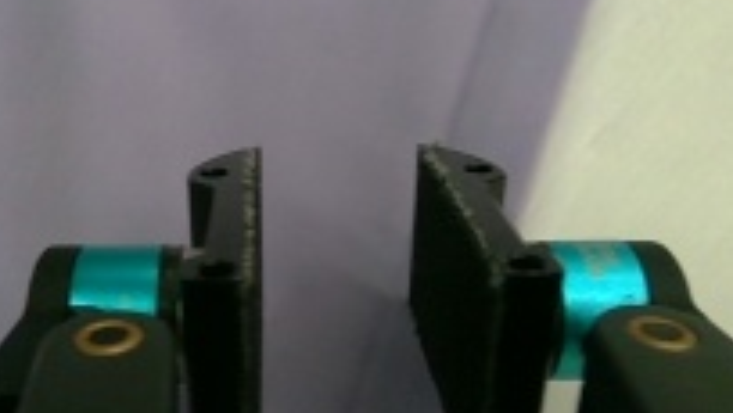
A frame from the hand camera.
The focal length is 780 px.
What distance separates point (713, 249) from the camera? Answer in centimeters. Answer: Approximately 12.2 centimeters.
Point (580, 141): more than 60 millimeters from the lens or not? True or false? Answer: true
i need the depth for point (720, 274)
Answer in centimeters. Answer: Depth: 12.0 centimeters.
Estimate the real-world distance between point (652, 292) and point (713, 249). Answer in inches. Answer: It comes to 1.7 inches.
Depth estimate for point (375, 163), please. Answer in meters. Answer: 0.131 meters, roughly.
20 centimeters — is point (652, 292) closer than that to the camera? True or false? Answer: true
